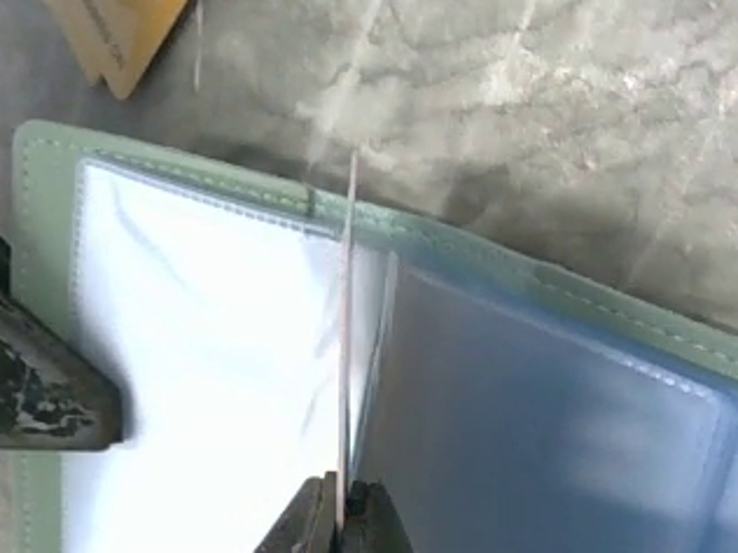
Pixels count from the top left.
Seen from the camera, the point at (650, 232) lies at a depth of 0.143 metres.
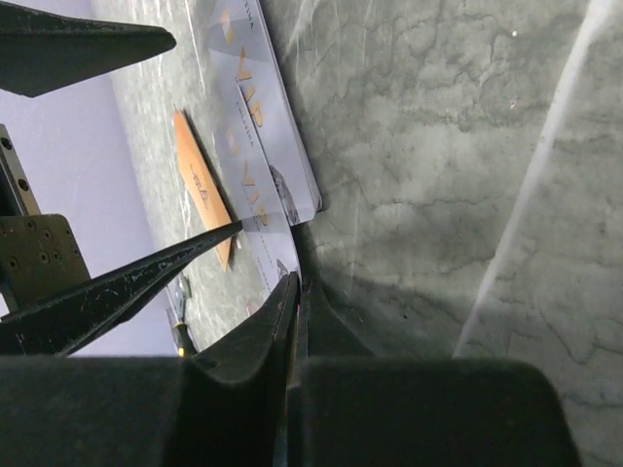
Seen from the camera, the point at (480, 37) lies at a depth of 0.068 metres.
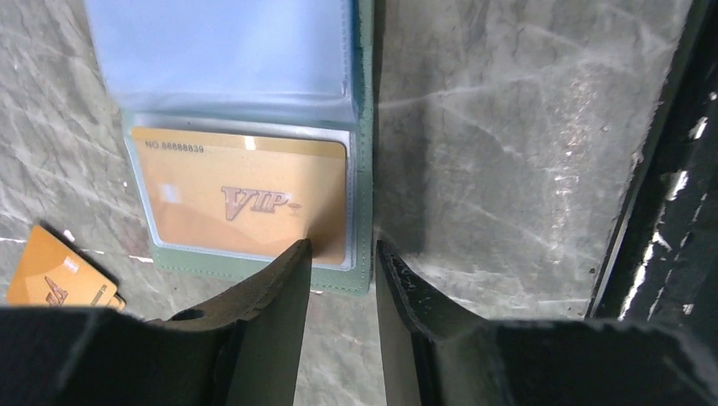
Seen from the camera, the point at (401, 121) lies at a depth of 0.127 metres.
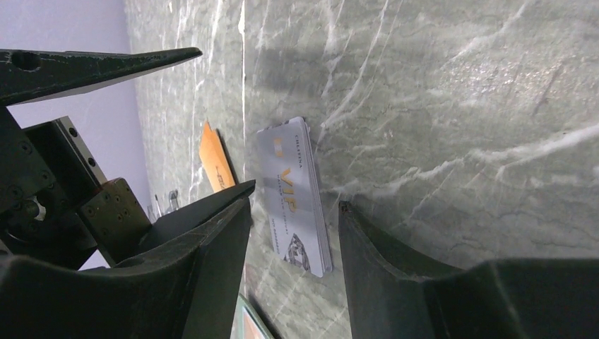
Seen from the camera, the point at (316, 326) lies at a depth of 0.197 metres.
